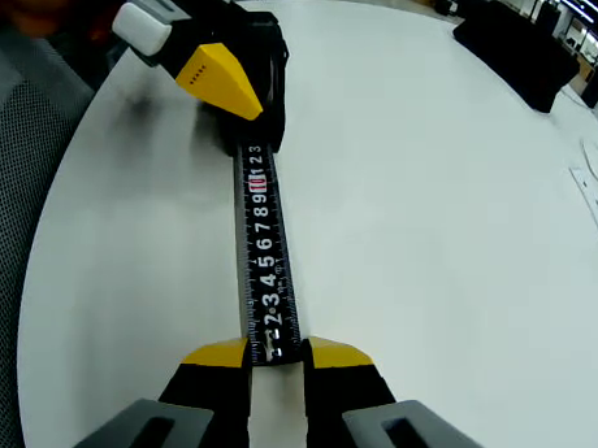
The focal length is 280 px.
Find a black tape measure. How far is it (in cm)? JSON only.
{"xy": [268, 299], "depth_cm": 12.5}
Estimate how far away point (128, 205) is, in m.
0.168
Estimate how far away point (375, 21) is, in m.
0.352
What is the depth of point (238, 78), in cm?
13.7
